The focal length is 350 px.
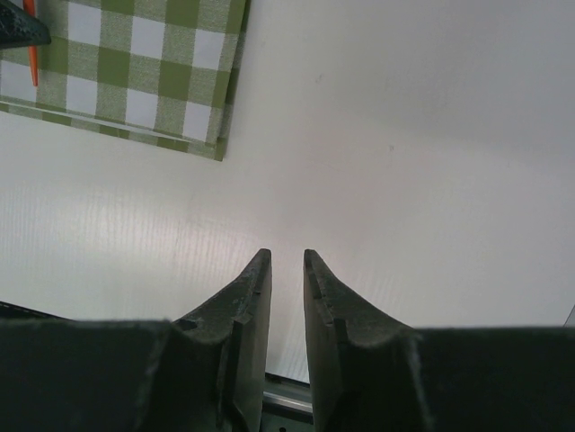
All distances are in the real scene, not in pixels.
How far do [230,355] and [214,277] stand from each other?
0.26 metres

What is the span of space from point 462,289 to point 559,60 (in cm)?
17.4

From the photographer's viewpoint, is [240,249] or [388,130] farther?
[240,249]

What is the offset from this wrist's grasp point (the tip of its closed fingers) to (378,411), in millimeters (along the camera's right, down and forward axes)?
(13, 8, -106)

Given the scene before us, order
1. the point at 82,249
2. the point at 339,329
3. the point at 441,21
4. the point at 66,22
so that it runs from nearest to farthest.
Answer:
the point at 339,329 < the point at 441,21 < the point at 66,22 < the point at 82,249

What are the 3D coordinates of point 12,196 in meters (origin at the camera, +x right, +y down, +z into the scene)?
(-0.236, -0.016, 0.295)

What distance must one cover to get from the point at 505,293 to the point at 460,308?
36 mm

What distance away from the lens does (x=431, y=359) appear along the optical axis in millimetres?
32

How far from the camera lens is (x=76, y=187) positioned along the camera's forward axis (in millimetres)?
287

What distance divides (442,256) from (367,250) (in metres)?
0.06

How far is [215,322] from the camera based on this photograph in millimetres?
75

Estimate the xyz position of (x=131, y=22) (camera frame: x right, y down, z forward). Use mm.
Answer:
(-115, -139, 251)

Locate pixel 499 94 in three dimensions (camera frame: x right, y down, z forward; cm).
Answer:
(14.6, -8.4, 24.1)

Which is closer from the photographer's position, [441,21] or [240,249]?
[441,21]

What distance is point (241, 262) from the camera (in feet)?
0.95

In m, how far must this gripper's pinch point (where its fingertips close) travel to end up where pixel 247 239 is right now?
0.14

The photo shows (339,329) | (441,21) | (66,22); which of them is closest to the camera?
(339,329)

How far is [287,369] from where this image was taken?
31.3cm

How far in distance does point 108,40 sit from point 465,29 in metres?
0.25

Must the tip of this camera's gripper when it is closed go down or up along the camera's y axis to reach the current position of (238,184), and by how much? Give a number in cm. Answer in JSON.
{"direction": "up", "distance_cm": 4.2}

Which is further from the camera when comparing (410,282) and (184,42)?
(410,282)

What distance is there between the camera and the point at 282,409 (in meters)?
0.32

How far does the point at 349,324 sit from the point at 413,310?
238 mm

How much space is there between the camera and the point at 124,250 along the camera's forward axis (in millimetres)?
298

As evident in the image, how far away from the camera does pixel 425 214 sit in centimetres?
26.7

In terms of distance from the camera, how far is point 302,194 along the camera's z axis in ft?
0.89

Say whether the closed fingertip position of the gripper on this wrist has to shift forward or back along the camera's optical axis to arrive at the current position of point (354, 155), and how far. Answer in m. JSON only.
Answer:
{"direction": "forward", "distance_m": 0.111}
